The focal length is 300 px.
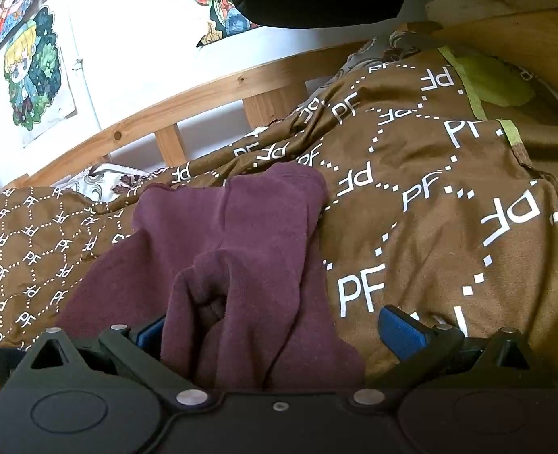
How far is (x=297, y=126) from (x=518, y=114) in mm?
231

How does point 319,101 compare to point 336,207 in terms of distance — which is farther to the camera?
point 319,101

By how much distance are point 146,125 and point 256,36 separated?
277mm

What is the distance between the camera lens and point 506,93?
0.201 m

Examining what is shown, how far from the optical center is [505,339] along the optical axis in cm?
7.0

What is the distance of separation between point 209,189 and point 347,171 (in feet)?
0.414

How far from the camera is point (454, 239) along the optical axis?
12.1 centimetres

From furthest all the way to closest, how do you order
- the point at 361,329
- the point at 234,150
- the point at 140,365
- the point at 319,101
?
the point at 234,150 > the point at 319,101 > the point at 361,329 > the point at 140,365

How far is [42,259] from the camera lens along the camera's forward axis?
393 millimetres

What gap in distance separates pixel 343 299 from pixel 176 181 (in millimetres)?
296

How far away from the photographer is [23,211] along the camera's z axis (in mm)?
436

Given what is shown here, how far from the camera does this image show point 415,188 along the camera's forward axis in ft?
0.582

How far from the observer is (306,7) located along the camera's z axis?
10.26 inches

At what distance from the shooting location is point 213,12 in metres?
0.487

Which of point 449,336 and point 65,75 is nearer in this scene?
point 449,336

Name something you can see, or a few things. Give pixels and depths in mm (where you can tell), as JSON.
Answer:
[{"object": "wooden bed rail", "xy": [181, 101], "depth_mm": 509}, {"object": "lime-green cloth", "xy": [496, 80], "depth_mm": 207}, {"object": "maroon garment", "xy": [246, 250]}]

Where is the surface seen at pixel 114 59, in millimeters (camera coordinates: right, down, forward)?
(-368, -378, 526)

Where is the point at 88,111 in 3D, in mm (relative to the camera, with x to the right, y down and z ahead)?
(-454, -280, 577)
